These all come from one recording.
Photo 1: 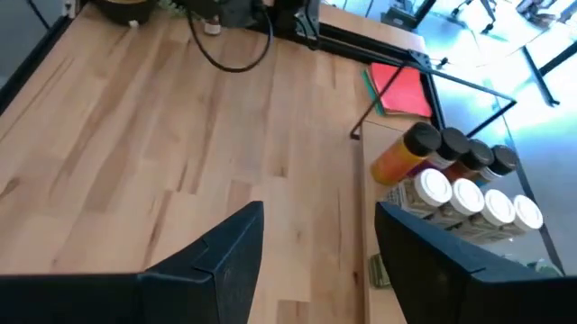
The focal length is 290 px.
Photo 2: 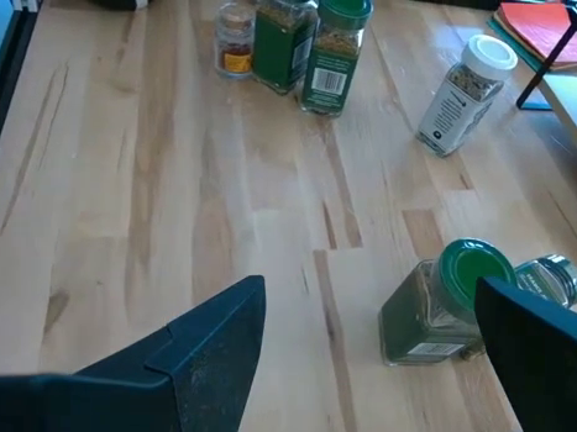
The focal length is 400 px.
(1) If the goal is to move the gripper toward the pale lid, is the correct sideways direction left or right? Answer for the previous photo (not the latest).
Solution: Right
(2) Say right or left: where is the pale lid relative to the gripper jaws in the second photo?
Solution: Right
